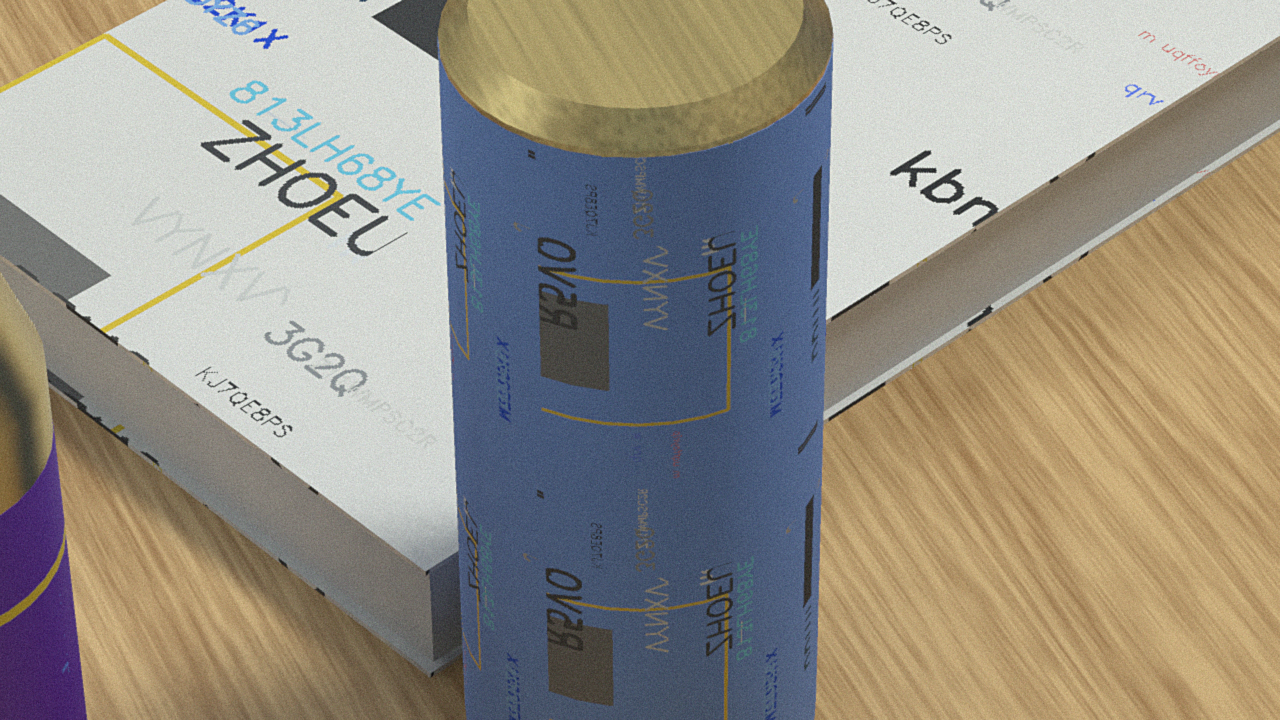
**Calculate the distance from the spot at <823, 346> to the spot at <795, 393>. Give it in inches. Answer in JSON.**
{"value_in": 0.4}

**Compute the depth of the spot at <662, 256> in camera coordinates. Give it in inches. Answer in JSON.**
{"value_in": 24.3}

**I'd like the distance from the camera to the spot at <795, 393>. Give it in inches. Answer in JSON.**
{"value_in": 25.5}

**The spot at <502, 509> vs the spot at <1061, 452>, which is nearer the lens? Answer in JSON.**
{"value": "spot at <502, 509>"}

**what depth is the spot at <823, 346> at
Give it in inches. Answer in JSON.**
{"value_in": 25.8}

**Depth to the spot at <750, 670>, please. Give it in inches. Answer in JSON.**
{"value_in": 26.6}

